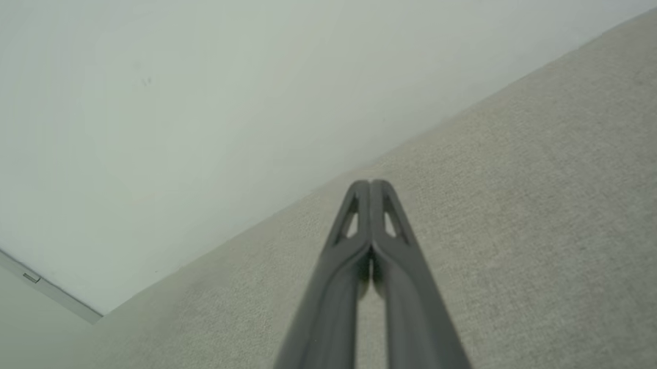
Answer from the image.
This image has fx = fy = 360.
Of the spot at <168, 340> and the spot at <640, 368>, which sits deeper in the scene?
1. the spot at <168, 340>
2. the spot at <640, 368>
Answer: 1
Where along the depth axis is the spot at <569, 123>, counting from the camera?
1. 18 inches
2. 11 inches
Answer: 2
I want to know how far the spot at <109, 73> is from the camera.
1. 13 inches
2. 25 inches
Answer: 2
